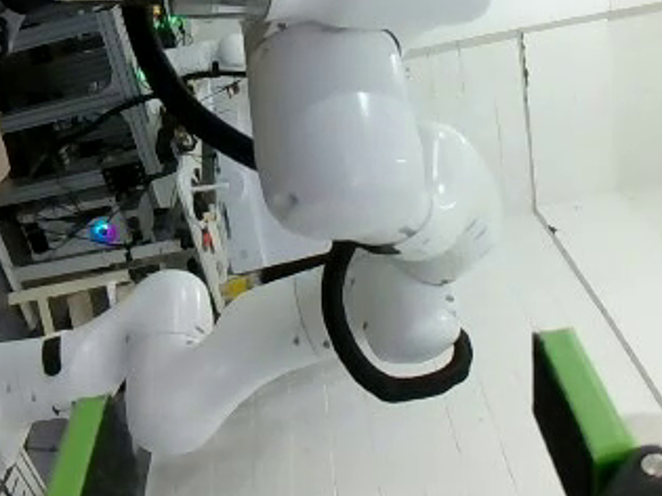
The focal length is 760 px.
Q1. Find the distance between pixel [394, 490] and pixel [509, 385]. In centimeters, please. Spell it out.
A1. sixty-nine centimetres

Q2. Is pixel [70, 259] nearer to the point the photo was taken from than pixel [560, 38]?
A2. yep

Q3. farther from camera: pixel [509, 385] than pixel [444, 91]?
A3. nope

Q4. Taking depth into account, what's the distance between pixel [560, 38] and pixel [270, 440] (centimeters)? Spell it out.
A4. two hundred forty centimetres

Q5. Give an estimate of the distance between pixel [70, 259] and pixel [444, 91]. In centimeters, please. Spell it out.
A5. two hundred seven centimetres

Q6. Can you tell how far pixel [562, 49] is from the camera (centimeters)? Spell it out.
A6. three hundred seventy-one centimetres

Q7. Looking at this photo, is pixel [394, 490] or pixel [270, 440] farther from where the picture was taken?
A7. pixel [270, 440]

